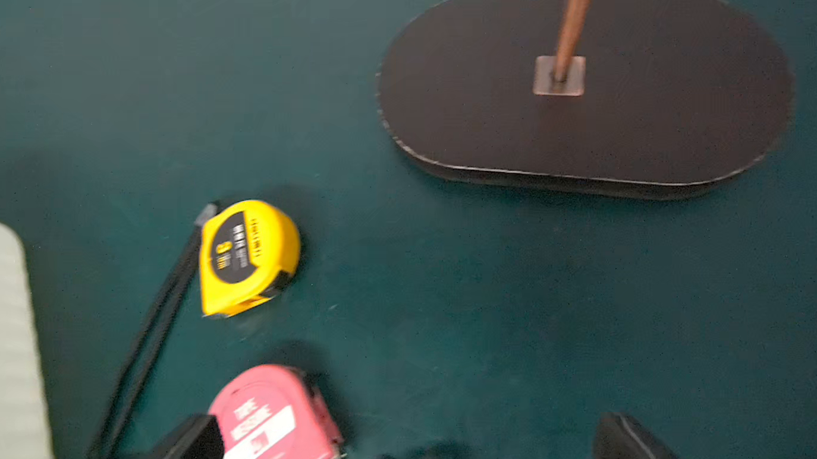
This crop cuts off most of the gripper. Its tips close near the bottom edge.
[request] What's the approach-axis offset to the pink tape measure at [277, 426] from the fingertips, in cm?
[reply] 7
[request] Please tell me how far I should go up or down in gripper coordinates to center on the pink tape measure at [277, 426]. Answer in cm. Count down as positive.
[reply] 9
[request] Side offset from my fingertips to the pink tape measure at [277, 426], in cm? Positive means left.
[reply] 6
